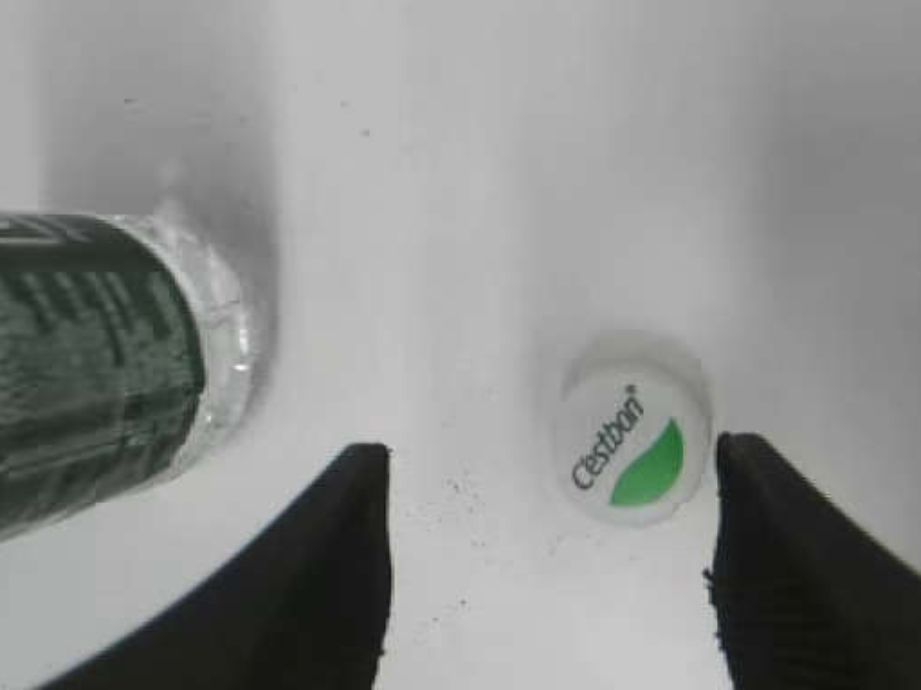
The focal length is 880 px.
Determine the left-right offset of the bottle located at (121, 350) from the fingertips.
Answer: left: 0.072 meters
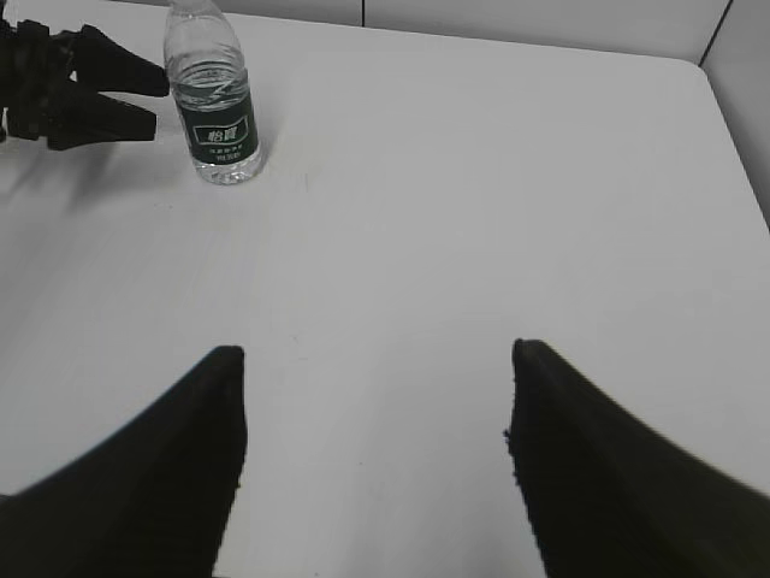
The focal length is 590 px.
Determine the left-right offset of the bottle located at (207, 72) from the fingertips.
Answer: left: 0.117 meters
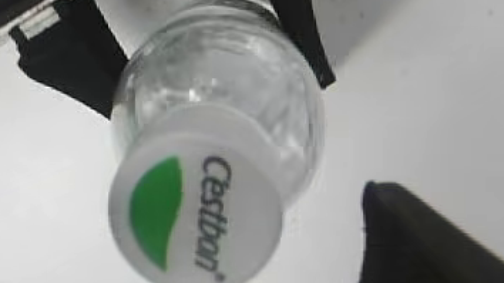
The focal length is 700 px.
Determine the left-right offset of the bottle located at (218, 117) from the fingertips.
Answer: right: 0.010 meters
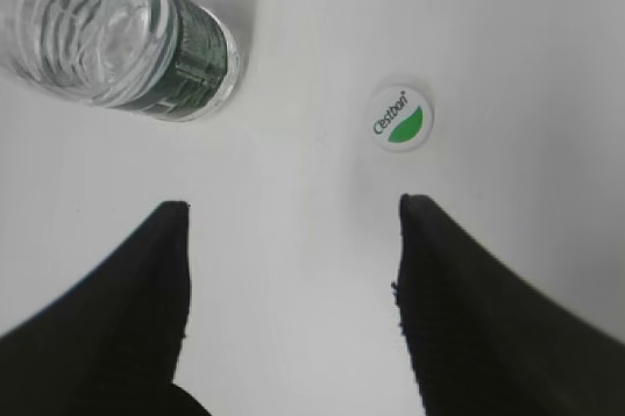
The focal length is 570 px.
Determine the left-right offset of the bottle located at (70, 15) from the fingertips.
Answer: left: 0.067 meters
